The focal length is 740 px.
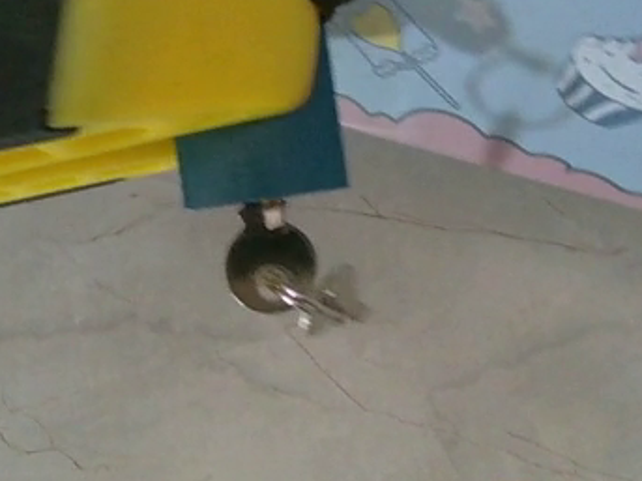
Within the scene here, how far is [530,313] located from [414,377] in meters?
0.033

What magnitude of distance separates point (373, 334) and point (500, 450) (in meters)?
0.043

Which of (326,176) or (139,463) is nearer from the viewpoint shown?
(326,176)

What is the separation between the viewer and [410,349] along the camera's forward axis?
0.190 meters

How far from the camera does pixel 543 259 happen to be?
0.183m

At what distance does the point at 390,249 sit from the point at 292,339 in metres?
0.036

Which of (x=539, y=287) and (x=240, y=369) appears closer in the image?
(x=539, y=287)

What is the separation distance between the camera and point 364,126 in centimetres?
13.4

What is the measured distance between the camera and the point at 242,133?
0.340 ft

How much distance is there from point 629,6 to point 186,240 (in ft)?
0.475

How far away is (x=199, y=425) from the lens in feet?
0.672

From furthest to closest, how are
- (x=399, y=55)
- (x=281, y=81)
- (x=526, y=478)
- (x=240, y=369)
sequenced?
(x=240, y=369) > (x=526, y=478) > (x=399, y=55) > (x=281, y=81)

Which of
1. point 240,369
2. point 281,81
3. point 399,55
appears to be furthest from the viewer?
point 240,369

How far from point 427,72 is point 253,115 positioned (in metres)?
0.036

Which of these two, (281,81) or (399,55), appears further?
(399,55)

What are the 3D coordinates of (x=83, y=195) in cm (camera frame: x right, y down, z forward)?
(-7.4, -1.4, 22.8)

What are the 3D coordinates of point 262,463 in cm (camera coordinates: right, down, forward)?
(-1.6, 6.0, 19.7)

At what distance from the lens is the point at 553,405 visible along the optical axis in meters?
0.177

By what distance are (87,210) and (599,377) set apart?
154 mm

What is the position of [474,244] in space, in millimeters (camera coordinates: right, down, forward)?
(39, 1, 189)

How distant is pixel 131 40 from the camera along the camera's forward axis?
3.18 inches

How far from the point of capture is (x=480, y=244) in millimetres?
189

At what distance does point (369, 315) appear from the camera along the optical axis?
0.195 meters
